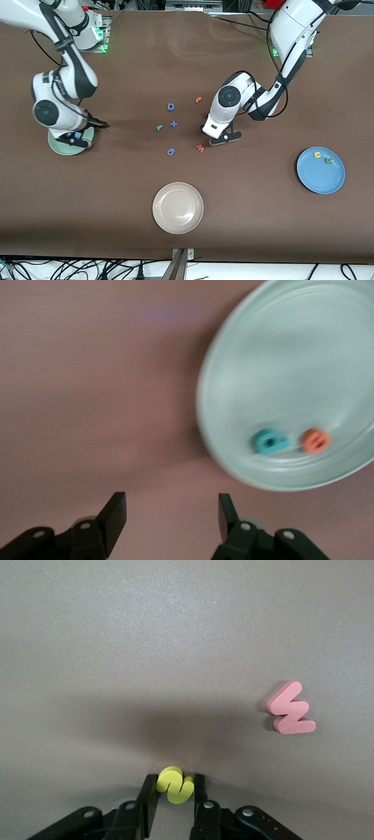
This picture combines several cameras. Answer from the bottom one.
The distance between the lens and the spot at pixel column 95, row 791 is 0.16 m.
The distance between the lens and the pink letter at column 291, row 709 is 0.14 m.
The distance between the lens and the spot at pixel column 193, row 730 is 0.15 m.
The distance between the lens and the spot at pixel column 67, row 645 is 0.14 m.
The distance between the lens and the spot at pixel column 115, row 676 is 0.14 m.
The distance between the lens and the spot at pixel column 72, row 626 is 0.14 m.
